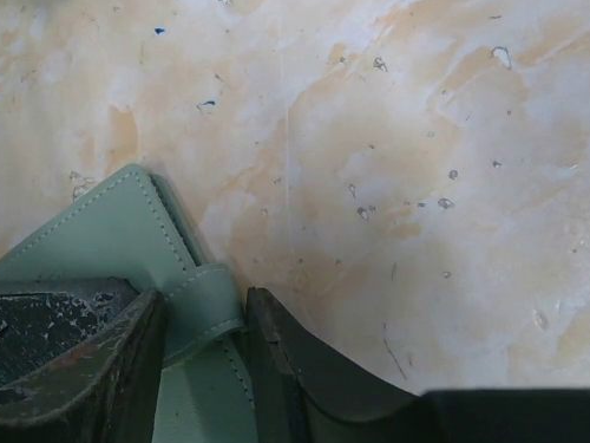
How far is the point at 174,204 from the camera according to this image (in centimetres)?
16.5

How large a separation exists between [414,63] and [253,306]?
3.11 inches

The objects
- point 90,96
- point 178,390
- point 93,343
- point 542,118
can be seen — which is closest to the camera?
point 93,343

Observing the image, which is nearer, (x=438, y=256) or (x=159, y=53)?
(x=438, y=256)

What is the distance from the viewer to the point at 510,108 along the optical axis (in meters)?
0.137

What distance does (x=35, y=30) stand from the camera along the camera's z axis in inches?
7.47

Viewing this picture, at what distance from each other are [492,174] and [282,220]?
57mm

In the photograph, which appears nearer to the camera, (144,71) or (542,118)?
(542,118)

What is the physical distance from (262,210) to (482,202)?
6.0 centimetres

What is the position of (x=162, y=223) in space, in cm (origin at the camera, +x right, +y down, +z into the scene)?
(-4.2, 0.1, 15.7)

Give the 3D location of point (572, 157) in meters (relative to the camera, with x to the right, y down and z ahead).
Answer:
(0.066, -0.015, 0.132)

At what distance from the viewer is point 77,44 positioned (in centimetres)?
18.2

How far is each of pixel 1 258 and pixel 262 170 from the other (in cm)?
10.6

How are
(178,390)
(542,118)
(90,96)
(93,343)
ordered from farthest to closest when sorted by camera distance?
(90,96) > (178,390) > (542,118) > (93,343)

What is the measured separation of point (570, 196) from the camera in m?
0.132

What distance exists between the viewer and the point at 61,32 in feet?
0.608

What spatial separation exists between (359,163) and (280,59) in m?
0.041

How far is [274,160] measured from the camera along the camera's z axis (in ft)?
0.509

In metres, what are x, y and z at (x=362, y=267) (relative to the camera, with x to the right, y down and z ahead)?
(0.018, 0.013, 0.145)

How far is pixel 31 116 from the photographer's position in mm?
187

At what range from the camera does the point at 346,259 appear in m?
0.146

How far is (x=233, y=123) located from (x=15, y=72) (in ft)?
0.334

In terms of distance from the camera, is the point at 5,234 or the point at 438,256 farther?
the point at 5,234
